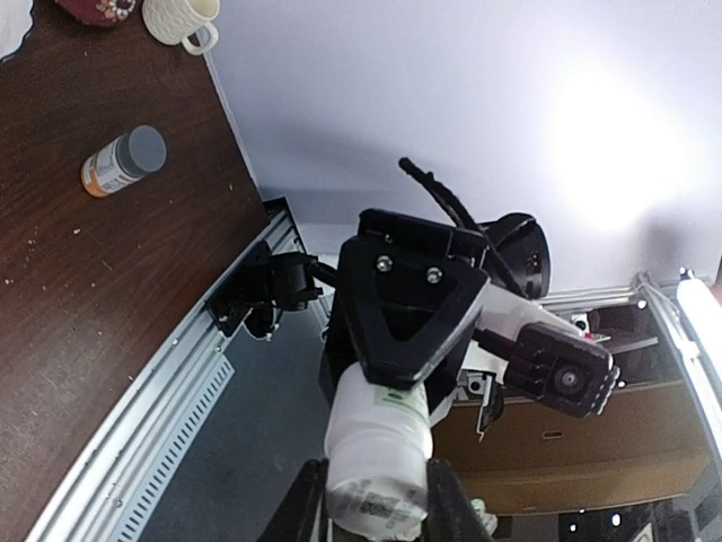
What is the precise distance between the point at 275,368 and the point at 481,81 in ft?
2.03

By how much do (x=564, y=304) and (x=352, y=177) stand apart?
1.651 ft

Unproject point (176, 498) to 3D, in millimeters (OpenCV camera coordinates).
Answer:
(-261, 289, 407)

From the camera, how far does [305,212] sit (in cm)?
76.3

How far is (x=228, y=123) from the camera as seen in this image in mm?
614

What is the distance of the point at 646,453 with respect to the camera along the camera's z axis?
2.02 metres

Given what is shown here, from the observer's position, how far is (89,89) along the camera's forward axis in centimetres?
34.2

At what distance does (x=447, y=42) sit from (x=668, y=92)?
0.40 meters

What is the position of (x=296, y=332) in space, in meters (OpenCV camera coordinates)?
(-0.154, 0.103, 0.763)

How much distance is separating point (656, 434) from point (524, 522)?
1.42m

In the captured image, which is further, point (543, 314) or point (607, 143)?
point (607, 143)

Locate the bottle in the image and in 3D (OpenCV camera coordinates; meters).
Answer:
(377,453), at (0.001, 0.039, 0.081)

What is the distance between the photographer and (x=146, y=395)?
40.4cm

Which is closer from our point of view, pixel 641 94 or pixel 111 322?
pixel 111 322

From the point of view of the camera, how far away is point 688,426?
6.474 ft

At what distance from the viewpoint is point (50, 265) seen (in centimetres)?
30.2

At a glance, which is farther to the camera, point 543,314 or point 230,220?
point 230,220

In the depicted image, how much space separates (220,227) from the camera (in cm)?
58.1
